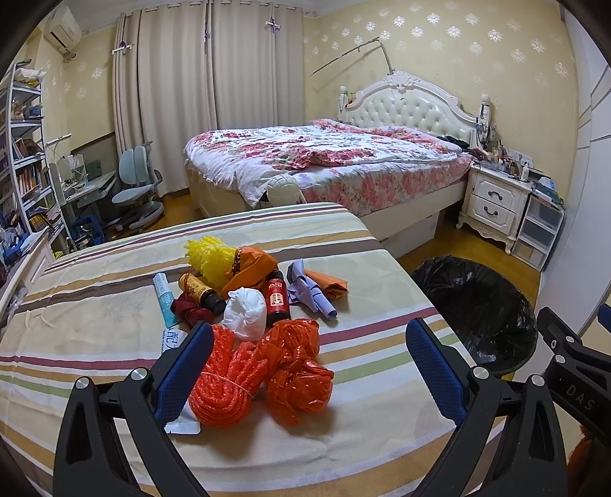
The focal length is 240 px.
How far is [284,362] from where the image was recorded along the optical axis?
148 millimetres

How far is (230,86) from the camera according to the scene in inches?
88.64

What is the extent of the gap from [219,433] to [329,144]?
3.997 feet

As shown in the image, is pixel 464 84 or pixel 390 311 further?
pixel 464 84

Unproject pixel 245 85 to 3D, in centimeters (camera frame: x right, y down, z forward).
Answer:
(-73.8, -200.1, 234.6)

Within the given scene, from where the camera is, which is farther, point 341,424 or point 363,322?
point 363,322

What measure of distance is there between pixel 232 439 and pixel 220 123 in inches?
117.45

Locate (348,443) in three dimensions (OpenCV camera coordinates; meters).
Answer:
(0.030, 0.135, 0.121)

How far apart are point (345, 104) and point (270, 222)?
2.897 meters

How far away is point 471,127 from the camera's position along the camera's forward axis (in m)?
1.507

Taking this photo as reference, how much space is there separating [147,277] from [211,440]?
251mm

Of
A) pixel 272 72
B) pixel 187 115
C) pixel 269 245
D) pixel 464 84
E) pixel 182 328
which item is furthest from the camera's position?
pixel 272 72

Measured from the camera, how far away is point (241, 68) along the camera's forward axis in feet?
7.220

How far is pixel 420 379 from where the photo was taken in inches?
6.29

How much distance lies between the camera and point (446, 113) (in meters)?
1.652

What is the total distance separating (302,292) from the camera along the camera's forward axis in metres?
0.232

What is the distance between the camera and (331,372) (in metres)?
0.142

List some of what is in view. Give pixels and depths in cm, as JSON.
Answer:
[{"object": "dark red wrapper", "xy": [191, 309], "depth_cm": 21.1}, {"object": "crumpled red plastic bag", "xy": [300, 369], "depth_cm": 14.6}]
